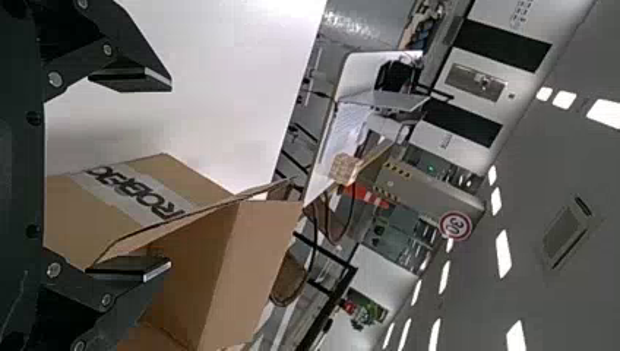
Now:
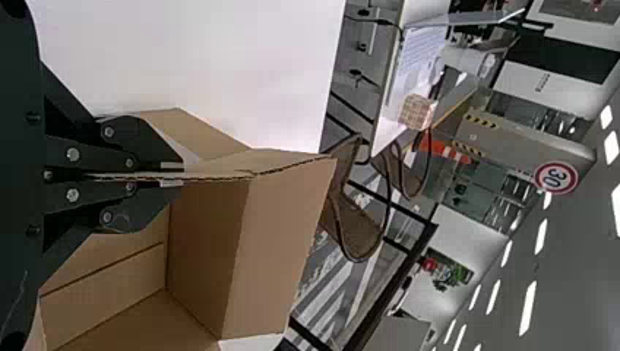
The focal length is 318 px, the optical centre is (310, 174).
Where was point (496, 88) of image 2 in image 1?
[411, 141]
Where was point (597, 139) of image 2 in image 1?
[486, 193]
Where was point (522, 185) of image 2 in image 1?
[431, 228]
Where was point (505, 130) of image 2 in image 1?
[417, 180]
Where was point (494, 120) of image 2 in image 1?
[409, 170]
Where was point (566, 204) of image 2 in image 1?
[464, 248]
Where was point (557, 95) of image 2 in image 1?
[457, 153]
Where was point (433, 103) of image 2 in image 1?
[358, 162]
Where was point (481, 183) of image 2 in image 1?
[397, 225]
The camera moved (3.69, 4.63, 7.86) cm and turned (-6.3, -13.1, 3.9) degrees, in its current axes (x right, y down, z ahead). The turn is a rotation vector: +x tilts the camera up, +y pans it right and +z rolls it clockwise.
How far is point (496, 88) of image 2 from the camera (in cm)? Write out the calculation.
Same point in image 1: (411, 141)
Lens distortion: small
Without the rotation = (411, 141) rotated by (6.3, 13.1, -3.9) degrees = (498, 89)
Disparity in x = 498 - 496 = 2 px, too small to triangulate
Estimated depth ≈ 919.6 cm
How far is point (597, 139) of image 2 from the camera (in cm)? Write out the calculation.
Same point in image 1: (486, 193)
Lens distortion: small
Without the rotation = (486, 193) rotated by (6.3, 13.1, -3.9) degrees = (597, 141)
Disparity in y = 141 - 139 = 2 px, too small to triangulate
Estimated depth ≈ 680.2 cm
